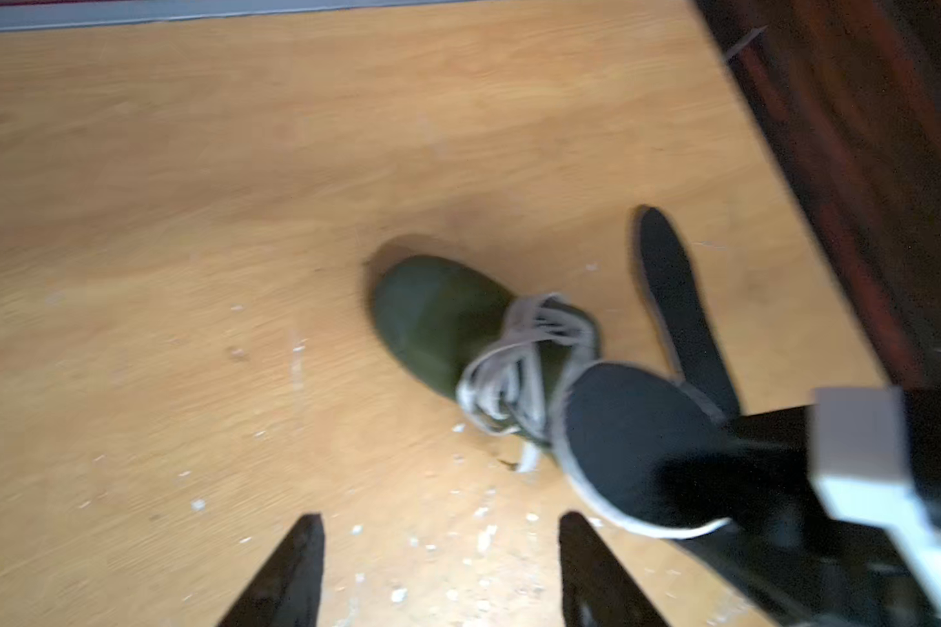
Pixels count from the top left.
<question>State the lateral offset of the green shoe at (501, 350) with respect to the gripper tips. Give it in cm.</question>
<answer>To line the gripper up with the green shoe at (501, 350), it needs to move 4.9 centimetres right.</answer>
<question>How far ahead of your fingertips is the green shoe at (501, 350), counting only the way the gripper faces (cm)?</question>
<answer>The along-axis distance from the fingertips to the green shoe at (501, 350) works out to 18.3 centimetres.</answer>
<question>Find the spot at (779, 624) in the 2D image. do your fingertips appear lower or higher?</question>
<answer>In the 2D image, the fingertips appear higher than the spot at (779, 624).</answer>
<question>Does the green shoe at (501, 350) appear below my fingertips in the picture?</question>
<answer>No.</answer>
